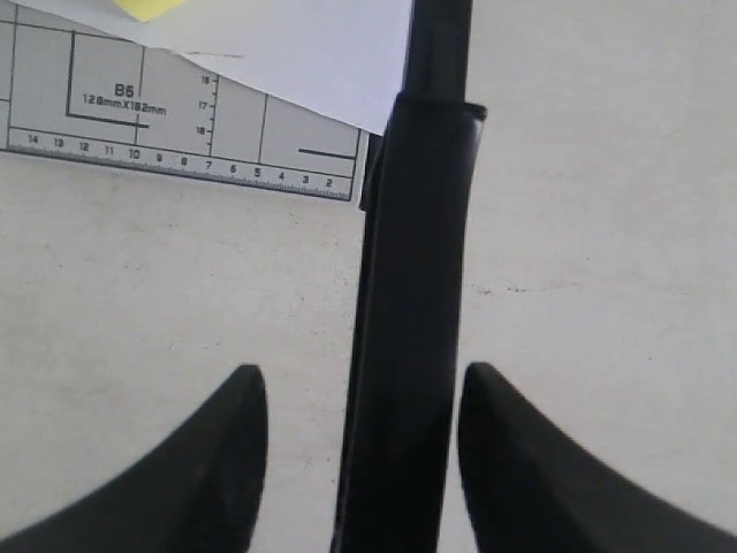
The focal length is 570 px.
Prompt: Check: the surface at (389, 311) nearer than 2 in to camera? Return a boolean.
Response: False

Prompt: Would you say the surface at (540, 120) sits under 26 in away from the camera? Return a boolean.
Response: True

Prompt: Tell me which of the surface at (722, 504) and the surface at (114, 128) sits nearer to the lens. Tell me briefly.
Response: The surface at (114, 128) is nearer.

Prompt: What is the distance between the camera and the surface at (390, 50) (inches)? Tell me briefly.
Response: Approximately 9.2 in.

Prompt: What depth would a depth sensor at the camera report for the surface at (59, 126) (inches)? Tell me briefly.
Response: Its depth is about 9.3 in.

